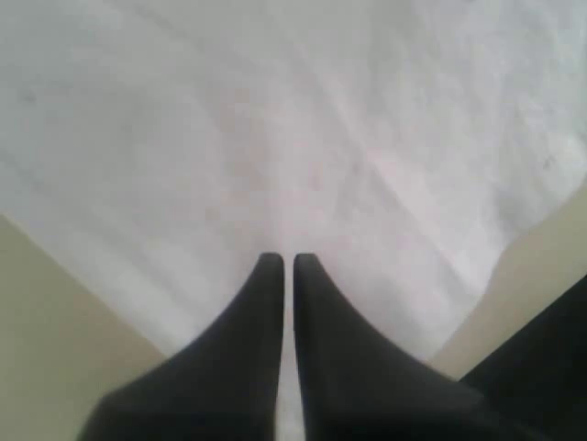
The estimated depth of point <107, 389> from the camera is 156 millimetres.
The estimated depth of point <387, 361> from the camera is 74 millimetres.
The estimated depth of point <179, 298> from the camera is 154 millimetres.
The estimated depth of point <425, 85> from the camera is 158 millimetres.
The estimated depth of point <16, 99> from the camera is 121 millimetres.
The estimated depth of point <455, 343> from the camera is 209 millimetres.
